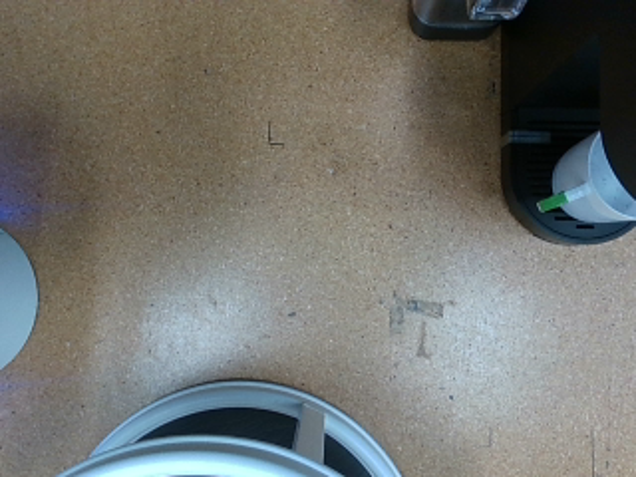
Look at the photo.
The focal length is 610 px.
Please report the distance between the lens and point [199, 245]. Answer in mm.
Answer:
518mm
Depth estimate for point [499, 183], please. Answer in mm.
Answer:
516mm
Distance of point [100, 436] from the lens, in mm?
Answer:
512mm
